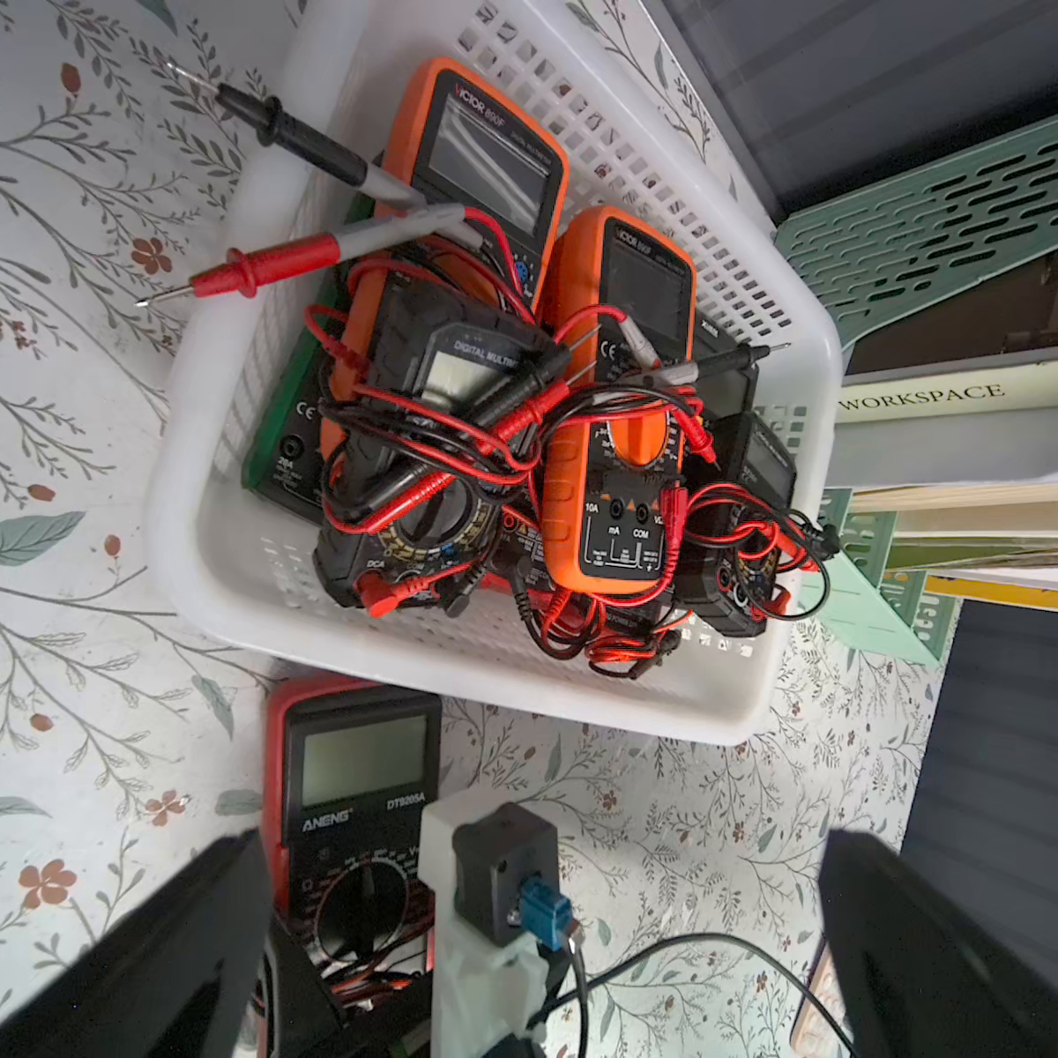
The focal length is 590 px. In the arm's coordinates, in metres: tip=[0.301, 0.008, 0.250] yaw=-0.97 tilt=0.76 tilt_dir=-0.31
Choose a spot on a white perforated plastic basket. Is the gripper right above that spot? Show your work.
White perforated plastic basket: at (487, 681)
Going straight down, the gripper lands at: (241, 626)
Offset right in the image ≈ 0.072 m
Offset up in the image ≈ -0.014 m
Image right, in the arm's axes = (cos(yaw), sin(yaw)) = (cos(-0.97), sin(-0.97)) = (0.565, -0.825)
Image up, in the arm's axes = (-sin(yaw), cos(yaw)) = (0.825, 0.565)
Move = offset right × image right + offset up × image up = 0.072 × (0.565, -0.825) + (-0.014) × (0.825, 0.565) = (0.029, -0.067) m
Goal = tip + move = (0.301, 0.008) + (0.029, -0.067) = (0.330, -0.059) m
Distance to move = √(0.029² + (-0.067)²) = 0.073 m
Lined up (within 0.02 m)? 0.073 ≥ 0.02, so no
